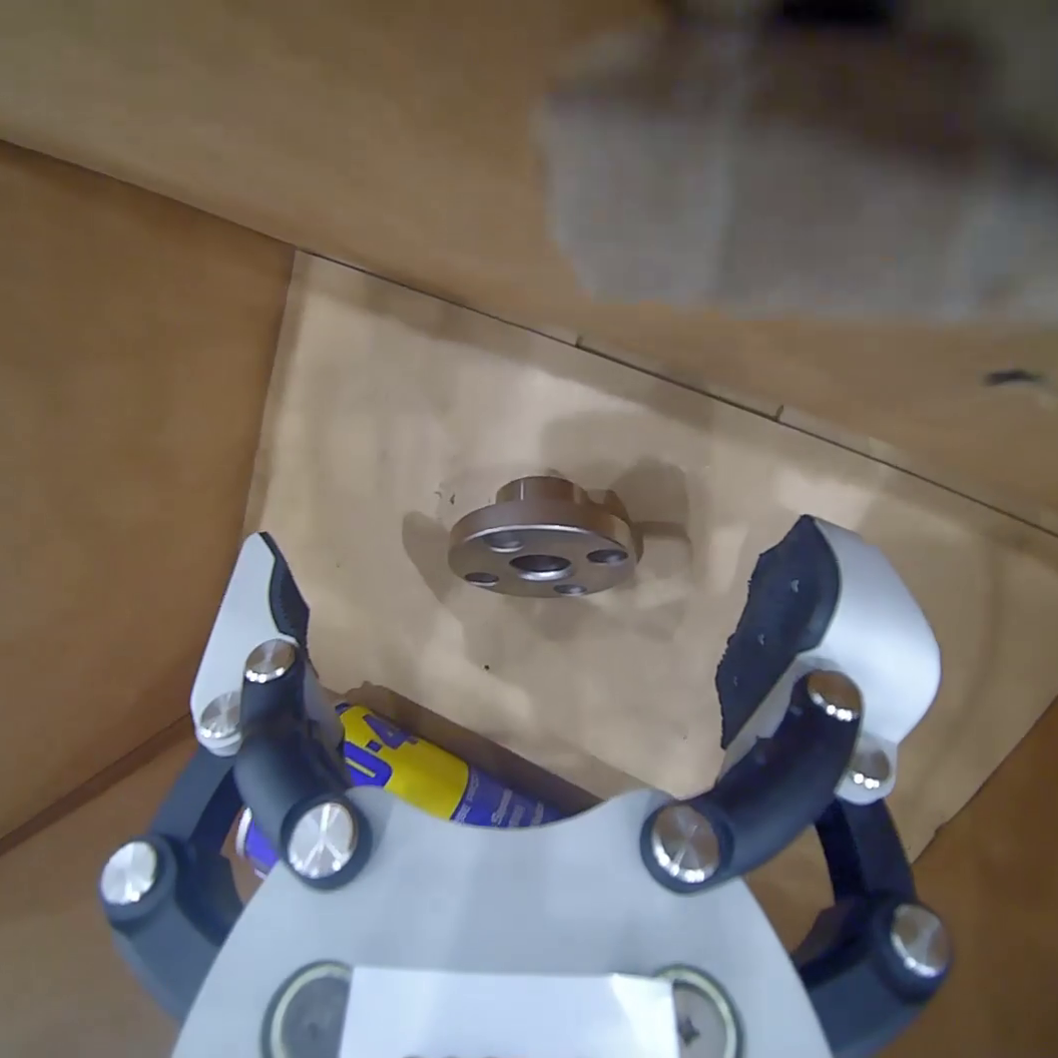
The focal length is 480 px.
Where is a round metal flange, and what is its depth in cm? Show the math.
Location: (545, 541)
Edge pixels: (451, 532), (636, 540)
Size in the image = √((636 - 451)² + (540 - 532)²) = 185 px
Real size ≈ 5.1 cm
Distance = focal length × real size / size in the image = 480 × 5.1 / 185 = 13.2 cm
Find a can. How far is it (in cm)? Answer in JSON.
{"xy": [389, 758], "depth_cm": 16.6}
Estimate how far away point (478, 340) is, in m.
0.156
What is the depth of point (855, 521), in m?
0.135
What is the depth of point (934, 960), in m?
0.053
